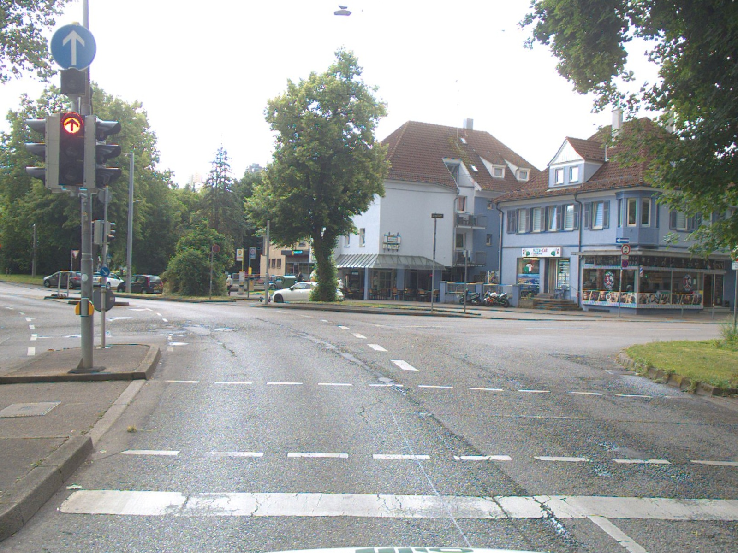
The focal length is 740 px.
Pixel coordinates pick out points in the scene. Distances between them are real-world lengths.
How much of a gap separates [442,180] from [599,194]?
15237 millimetres

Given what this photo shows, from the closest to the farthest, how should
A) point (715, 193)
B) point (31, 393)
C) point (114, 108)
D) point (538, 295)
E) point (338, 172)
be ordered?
point (31, 393) → point (715, 193) → point (338, 172) → point (538, 295) → point (114, 108)

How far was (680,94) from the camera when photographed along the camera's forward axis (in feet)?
53.2

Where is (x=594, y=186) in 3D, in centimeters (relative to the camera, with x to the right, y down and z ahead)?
(1406, -534, 4633)

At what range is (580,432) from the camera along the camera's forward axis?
7.54m

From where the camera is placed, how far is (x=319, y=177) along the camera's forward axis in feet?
124

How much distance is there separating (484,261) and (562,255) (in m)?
12.5

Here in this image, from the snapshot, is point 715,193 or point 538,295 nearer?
point 715,193

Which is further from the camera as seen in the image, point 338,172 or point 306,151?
point 338,172

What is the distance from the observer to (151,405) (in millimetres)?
8352

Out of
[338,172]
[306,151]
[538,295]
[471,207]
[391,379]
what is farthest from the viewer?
[471,207]

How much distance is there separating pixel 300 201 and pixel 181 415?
30.2m

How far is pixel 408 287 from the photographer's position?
60.5 meters

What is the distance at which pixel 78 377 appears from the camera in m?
10.1

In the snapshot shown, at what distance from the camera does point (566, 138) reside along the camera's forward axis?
162 feet

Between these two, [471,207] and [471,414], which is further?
[471,207]

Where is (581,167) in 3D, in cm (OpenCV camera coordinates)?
(1376, -673, 4805)

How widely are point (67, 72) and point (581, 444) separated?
7.46m

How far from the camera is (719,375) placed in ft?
38.4

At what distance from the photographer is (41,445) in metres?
5.90

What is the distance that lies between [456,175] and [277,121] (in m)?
30.2

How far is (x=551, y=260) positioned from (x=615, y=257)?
611 centimetres

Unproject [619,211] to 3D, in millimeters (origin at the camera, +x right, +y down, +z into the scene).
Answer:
(15117, -3728, 44737)
